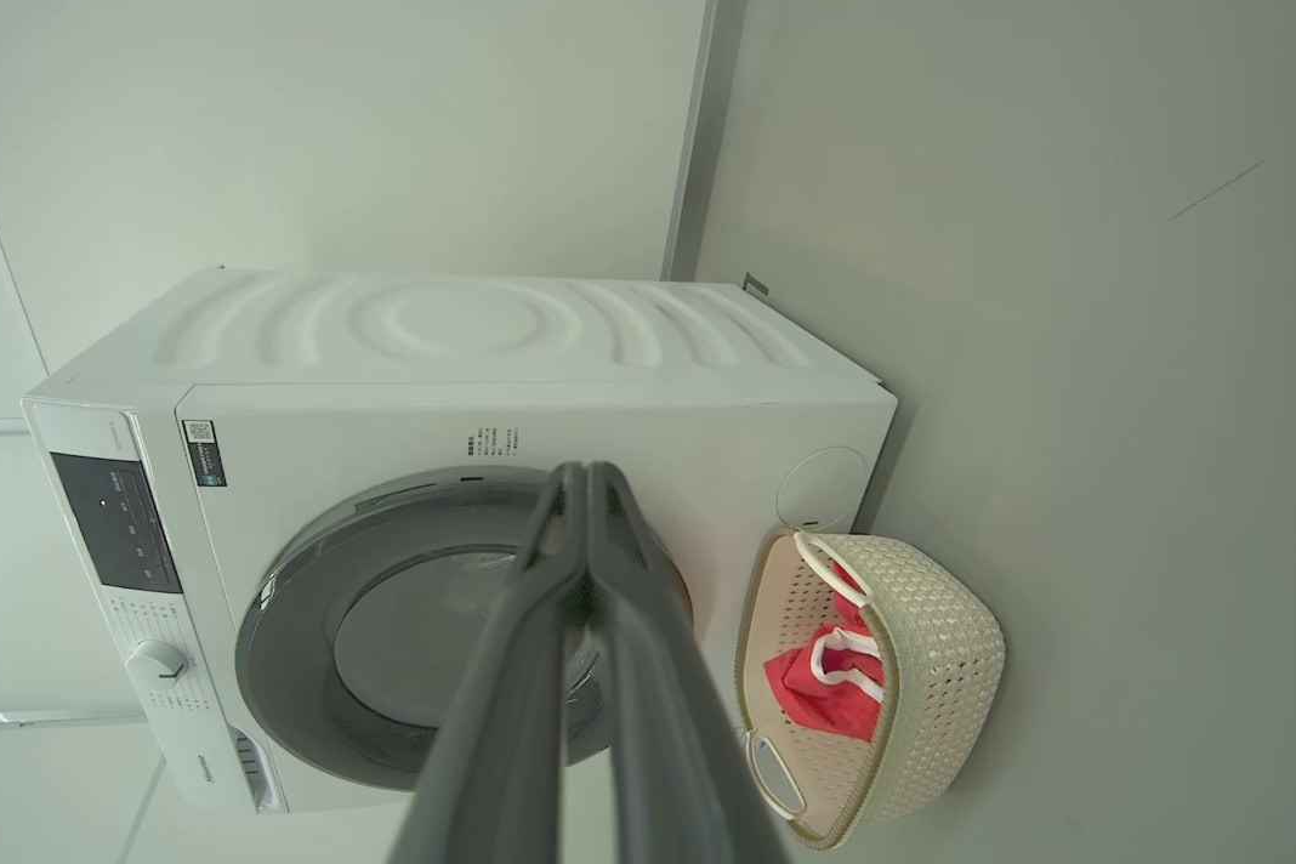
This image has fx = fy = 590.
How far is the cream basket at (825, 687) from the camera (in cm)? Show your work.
Actual size ≈ 25.7 cm
Endpoints: (737, 670), (983, 719)
Size in the image = √((983 − 737)² + (719 − 670)²) = 251 px
Distance from the camera = focal length × actual size / size in the image = 590 × 25.7 / 251 = 60.4 cm
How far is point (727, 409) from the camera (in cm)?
56.6
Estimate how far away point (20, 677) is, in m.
1.399
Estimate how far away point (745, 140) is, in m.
0.986
